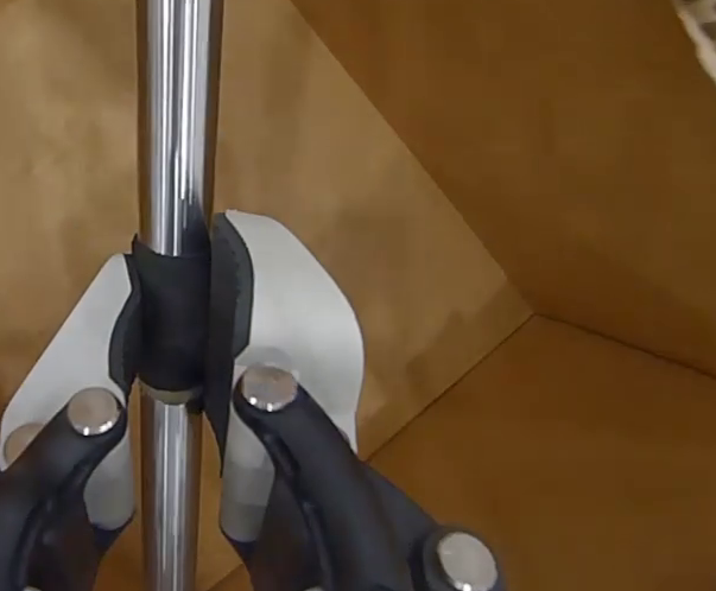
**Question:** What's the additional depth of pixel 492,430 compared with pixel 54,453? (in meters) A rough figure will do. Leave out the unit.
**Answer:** 0.18

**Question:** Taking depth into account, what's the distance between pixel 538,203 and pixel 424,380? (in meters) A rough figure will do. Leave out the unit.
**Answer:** 0.11

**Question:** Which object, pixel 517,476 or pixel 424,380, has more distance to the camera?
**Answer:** pixel 424,380

